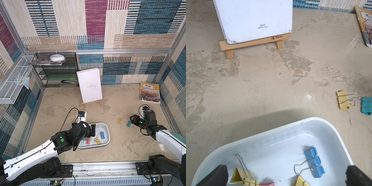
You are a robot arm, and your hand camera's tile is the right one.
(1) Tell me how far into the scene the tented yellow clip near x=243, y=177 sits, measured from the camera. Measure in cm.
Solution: About 19.1 cm
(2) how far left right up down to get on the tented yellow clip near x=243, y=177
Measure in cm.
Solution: Left by 6.8 cm and down by 9.6 cm
